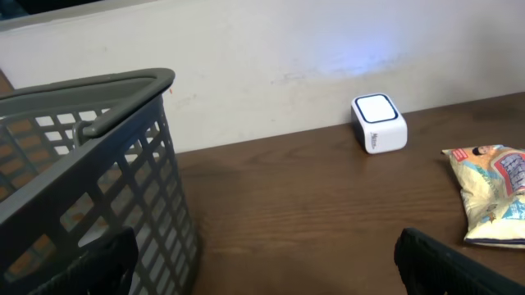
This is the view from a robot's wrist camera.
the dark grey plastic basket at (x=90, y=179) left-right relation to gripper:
Left.
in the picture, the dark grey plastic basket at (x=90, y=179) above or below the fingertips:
Above.
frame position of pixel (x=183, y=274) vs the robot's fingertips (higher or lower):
Lower.
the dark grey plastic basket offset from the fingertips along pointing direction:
80 mm.
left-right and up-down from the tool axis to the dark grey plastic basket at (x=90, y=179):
Left by 117 mm / down by 26 mm.
